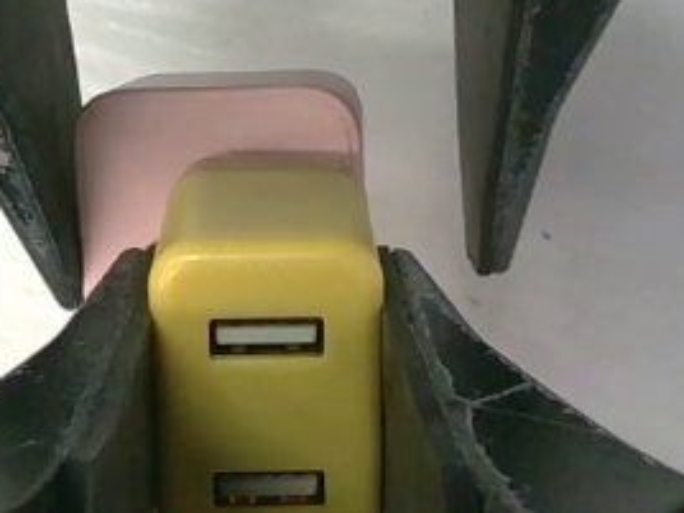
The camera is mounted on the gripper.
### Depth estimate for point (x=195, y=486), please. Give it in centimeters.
Approximately 12.5 cm.

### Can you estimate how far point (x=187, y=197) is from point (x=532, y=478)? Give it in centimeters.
Approximately 7.1 cm.

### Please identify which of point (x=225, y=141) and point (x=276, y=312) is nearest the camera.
Point (x=276, y=312).

